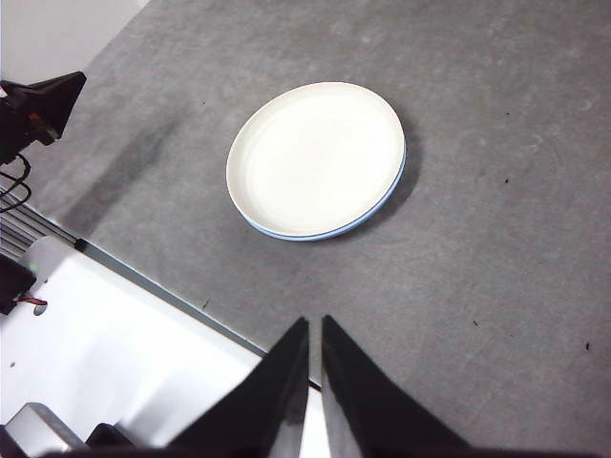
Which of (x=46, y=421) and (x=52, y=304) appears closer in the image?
(x=46, y=421)

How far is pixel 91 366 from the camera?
0.46 metres

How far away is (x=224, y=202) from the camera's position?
0.53 metres

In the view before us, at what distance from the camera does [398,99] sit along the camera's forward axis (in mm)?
521

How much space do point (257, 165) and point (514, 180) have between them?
0.28 m

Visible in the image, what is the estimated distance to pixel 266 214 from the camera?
0.48 metres

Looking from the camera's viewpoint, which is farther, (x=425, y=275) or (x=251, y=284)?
(x=251, y=284)

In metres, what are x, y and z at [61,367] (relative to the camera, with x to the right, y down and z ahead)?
(-0.273, 0.152, 0.469)

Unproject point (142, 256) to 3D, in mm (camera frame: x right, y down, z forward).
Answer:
(-205, 35, 519)

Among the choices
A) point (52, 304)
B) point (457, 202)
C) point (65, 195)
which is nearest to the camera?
point (457, 202)

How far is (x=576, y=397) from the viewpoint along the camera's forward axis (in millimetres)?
317

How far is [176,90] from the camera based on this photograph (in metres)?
0.67

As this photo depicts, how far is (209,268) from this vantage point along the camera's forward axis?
481 millimetres

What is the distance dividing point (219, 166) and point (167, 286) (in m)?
0.17

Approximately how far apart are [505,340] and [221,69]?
545mm

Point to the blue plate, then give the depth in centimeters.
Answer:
(329,232), 42.9 centimeters

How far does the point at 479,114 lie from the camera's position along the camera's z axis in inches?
18.59

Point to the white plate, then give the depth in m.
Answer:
(318, 157), 0.501 m
